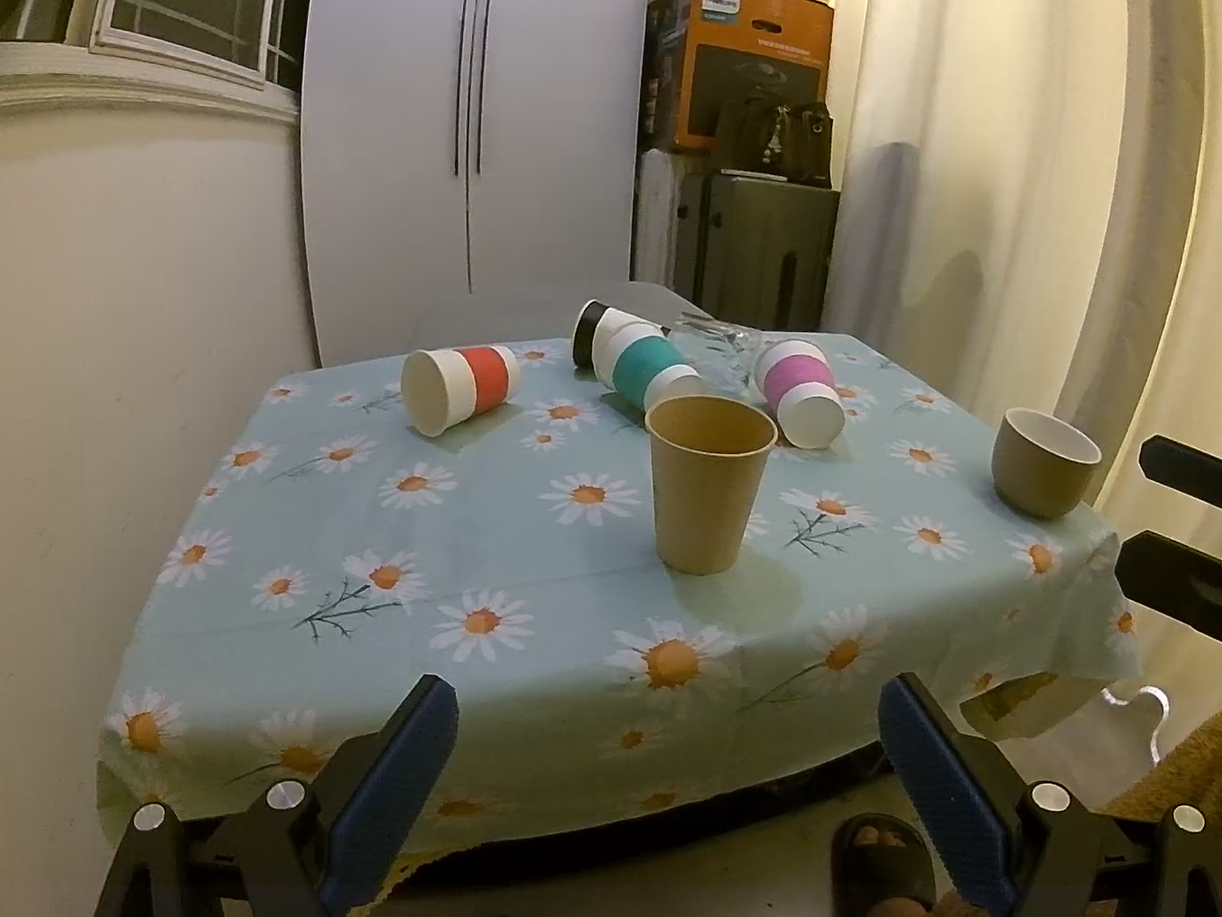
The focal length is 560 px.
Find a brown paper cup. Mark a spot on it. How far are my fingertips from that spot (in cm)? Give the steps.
Where the fingertips would meet: pixel (670, 674), depth ≈ 13.1 cm
Brown paper cup: pixel (711, 517), depth ≈ 29.7 cm
Forward = object depth - fingertip depth = 29.7 - 13.1 = 16.6 cm
Right of the fingertips ≈ 2.2 cm
Down from the fingertips ≈ -4.1 cm
Straight-line distance = √(forward² + right² + down²) = √(16.6² + 2.2² + (-4.1)²) = 17.2 cm
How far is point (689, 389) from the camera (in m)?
0.450
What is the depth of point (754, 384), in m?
0.541
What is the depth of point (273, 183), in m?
0.952
